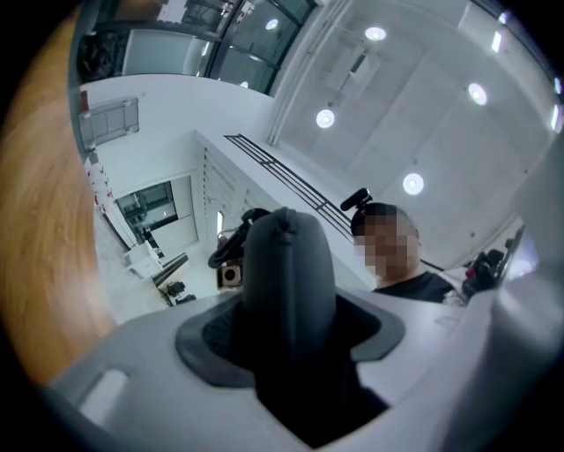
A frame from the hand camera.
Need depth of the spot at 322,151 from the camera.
About 3.3 meters.
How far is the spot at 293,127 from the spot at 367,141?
About 2.1 meters.
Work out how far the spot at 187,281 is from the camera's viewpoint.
About 3.7 meters.
